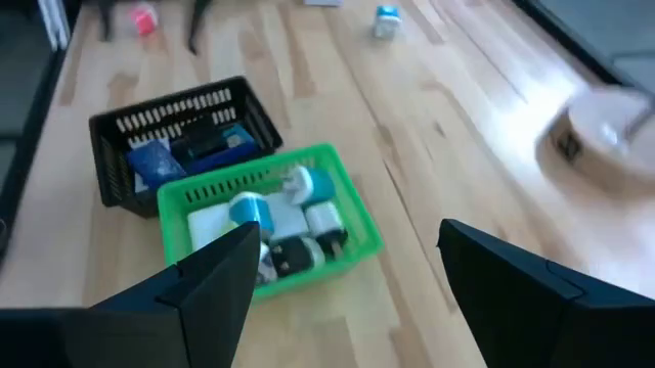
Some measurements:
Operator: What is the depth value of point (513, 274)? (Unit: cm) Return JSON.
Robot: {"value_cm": 7.2}
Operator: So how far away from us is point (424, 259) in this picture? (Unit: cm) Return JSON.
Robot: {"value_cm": 30.5}
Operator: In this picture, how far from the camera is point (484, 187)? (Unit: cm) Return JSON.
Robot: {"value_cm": 35.5}
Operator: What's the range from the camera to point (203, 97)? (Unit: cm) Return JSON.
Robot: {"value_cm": 35.0}
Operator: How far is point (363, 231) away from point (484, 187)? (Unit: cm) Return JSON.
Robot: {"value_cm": 16.8}
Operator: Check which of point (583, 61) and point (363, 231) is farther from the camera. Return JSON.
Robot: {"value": "point (583, 61)"}
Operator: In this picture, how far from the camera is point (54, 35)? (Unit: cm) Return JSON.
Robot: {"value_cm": 45.5}
